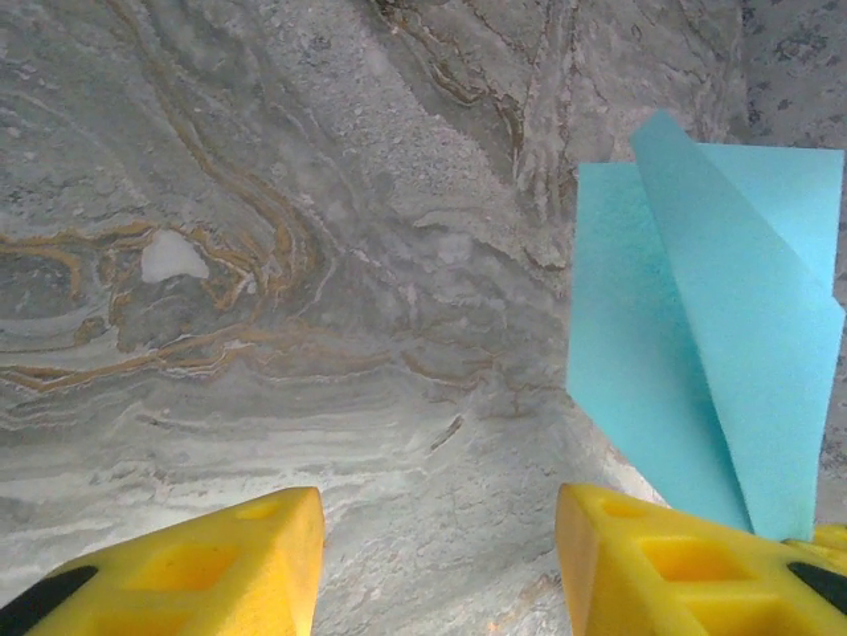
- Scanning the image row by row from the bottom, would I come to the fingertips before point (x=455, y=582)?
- no
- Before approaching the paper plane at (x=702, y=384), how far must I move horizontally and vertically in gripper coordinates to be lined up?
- right 10.6 centimeters and down 4.0 centimeters
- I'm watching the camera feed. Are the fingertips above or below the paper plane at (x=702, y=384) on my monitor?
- below
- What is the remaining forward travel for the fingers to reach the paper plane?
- roughly 10.6 centimeters
